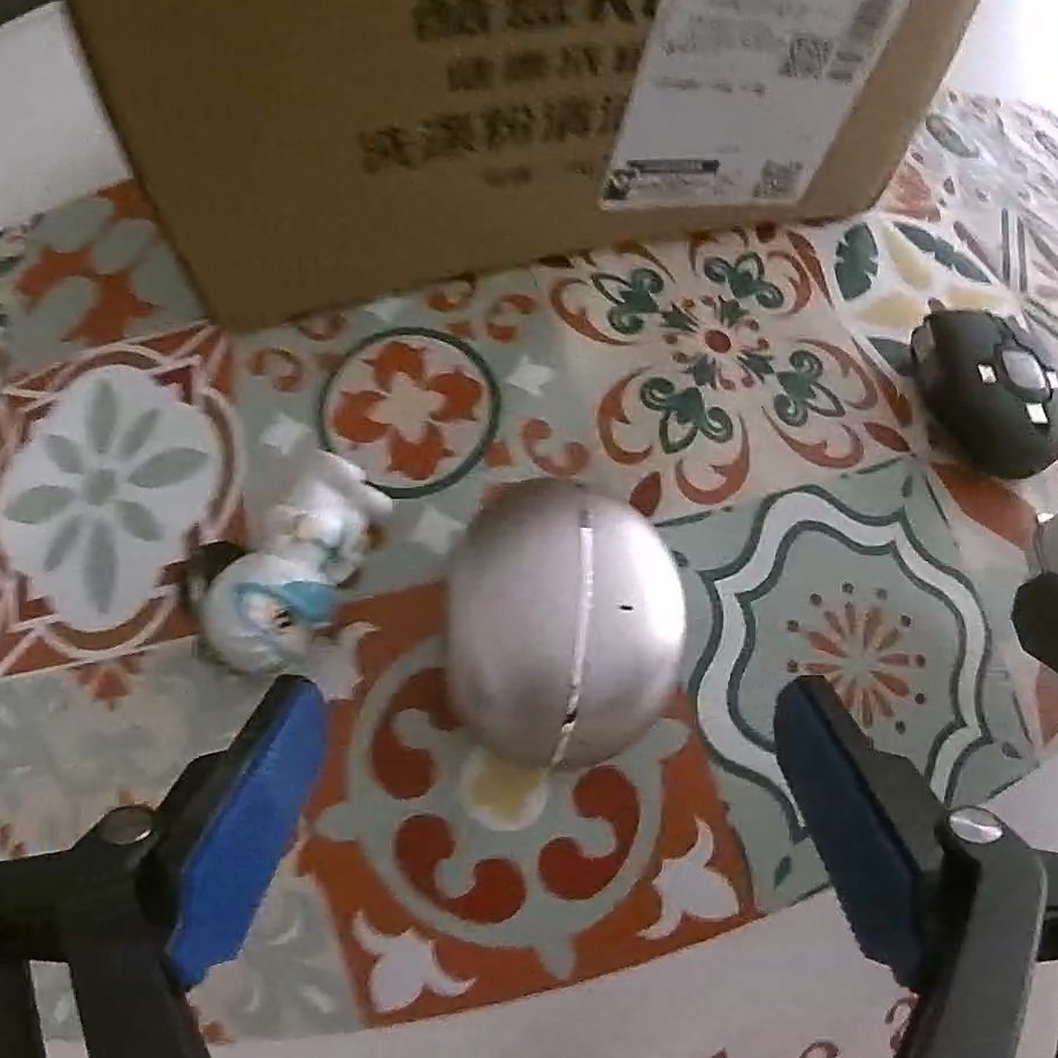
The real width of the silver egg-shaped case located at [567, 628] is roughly 49 mm.
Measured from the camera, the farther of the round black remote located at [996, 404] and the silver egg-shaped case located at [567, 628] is the round black remote.
